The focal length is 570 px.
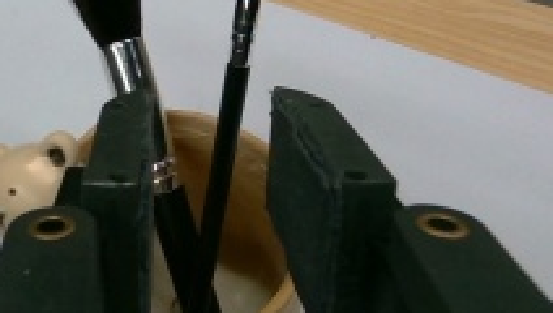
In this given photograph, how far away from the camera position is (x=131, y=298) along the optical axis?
78 millimetres

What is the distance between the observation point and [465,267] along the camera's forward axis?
0.07 meters

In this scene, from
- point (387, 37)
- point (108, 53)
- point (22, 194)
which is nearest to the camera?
point (22, 194)

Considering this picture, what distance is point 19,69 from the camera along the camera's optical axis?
0.942ft

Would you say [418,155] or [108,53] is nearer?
[108,53]

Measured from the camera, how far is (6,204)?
12.4 centimetres

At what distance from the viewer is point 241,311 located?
0.21 metres

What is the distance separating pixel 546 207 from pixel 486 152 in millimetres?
31

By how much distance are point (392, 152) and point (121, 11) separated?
0.502 feet

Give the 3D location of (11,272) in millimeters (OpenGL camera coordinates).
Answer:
(-29, -13, -59)

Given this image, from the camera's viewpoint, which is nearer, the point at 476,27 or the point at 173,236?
the point at 173,236

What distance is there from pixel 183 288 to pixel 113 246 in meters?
0.10

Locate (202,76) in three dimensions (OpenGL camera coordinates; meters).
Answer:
(-0.039, 0.041, -0.290)

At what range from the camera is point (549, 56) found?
0.34 metres

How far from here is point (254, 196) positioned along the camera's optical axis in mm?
184

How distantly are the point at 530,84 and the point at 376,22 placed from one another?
0.09 metres

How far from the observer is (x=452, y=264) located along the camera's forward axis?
7.0cm
